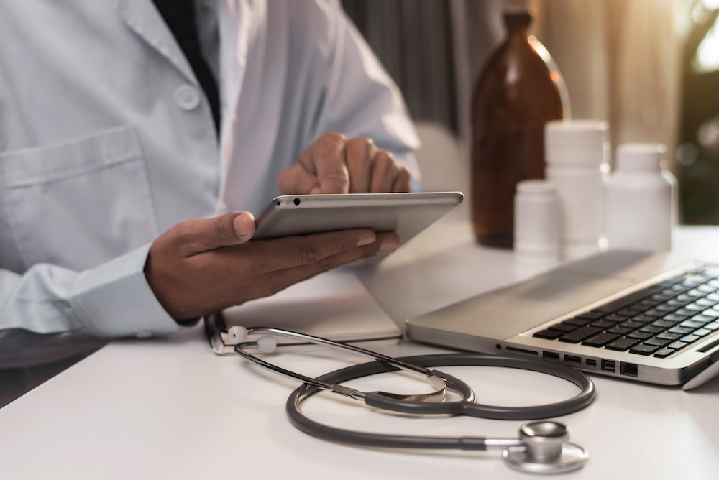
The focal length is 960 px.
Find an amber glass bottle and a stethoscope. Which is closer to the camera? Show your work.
Amber glass bottle: at (510, 127), depth ≈ 100.1 cm
Stethoscope: at (515, 452), depth ≈ 50.8 cm
Comparison: 50.8 < 100.1
Closer to the camera: stethoscope
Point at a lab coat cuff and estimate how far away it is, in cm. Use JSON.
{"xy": [120, 300], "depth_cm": 70.8}
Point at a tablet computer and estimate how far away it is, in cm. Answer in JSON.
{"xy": [354, 213], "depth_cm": 63.9}
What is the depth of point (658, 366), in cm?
57.9
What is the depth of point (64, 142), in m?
0.864
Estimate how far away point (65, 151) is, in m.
0.865
